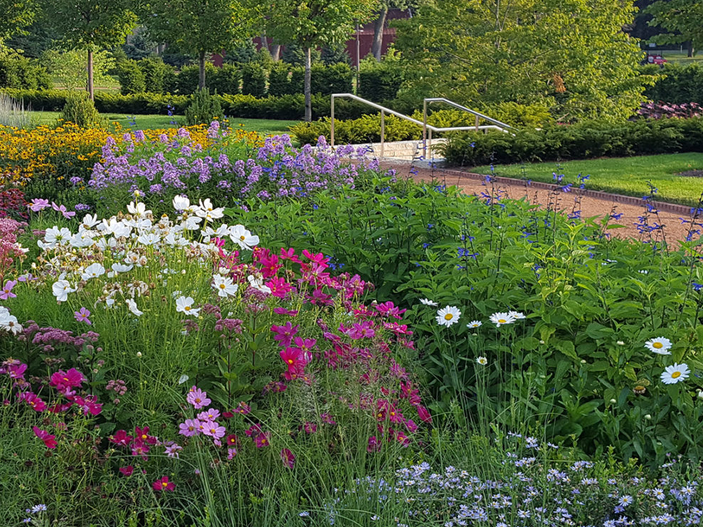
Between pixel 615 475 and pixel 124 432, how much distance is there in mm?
1767

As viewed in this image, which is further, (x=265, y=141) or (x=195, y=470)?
(x=265, y=141)

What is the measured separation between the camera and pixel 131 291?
3.82m

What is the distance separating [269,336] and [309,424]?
0.66m

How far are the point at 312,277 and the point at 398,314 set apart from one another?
48cm

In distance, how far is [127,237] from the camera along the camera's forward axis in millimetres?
4469

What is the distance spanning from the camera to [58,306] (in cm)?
393

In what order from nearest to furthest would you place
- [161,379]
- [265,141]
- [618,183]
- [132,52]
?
[161,379] < [265,141] < [618,183] < [132,52]

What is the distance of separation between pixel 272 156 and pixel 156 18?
18.2 meters

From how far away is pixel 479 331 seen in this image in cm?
443

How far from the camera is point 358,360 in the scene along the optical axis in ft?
12.2

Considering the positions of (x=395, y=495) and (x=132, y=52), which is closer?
(x=395, y=495)

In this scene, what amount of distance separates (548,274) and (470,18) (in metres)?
16.5

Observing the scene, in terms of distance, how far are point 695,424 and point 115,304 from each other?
2.48 m

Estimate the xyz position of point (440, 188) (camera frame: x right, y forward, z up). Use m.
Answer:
(0.73, 7.24, 0.62)

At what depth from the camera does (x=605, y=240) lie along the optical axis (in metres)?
5.59

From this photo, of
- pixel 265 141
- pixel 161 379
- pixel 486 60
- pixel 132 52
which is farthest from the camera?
pixel 132 52

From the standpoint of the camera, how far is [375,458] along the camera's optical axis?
10.8 ft

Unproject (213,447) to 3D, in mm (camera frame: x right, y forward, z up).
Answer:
(-509, 3192, -675)

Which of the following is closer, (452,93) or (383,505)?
(383,505)

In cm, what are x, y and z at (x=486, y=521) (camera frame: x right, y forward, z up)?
(42, 280, -82)

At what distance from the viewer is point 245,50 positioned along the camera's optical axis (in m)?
42.5

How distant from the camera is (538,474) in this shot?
3.11m
